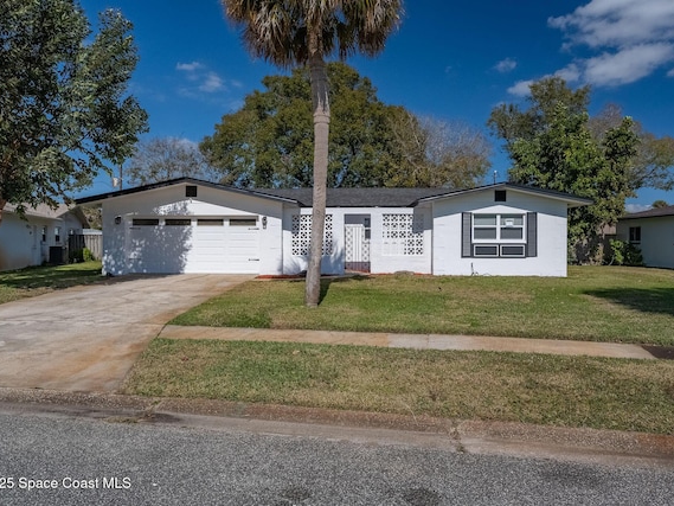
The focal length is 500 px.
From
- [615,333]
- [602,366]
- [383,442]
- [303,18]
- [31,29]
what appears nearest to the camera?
[383,442]

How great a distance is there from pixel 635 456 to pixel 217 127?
3603 centimetres

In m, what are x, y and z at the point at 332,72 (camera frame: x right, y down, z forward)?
(-0.32, -12.42, 34.67)

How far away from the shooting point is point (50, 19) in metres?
12.7

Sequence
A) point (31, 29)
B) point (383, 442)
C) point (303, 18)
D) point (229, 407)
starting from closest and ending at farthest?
1. point (383, 442)
2. point (229, 407)
3. point (303, 18)
4. point (31, 29)

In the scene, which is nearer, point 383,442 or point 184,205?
point 383,442

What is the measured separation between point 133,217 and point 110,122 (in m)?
4.70

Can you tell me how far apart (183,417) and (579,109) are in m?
38.8

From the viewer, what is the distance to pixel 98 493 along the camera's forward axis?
335 cm

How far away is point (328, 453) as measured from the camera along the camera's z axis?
3.98 metres

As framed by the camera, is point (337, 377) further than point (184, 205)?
No

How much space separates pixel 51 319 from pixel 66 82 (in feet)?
23.3

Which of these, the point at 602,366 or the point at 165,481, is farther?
the point at 602,366

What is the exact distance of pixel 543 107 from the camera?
3669 centimetres

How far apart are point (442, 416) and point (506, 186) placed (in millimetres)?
13984

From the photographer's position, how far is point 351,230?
1885 centimetres

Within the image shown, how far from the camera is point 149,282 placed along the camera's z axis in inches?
614

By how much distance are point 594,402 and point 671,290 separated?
34.8 feet

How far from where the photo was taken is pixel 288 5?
389 inches

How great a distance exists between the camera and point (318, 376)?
5.73 m

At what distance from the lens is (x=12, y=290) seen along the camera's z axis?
1328cm

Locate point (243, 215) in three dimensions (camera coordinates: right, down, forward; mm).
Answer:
(-3389, -1375, 18309)

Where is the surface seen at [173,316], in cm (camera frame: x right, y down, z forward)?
(-308, 121, 956)
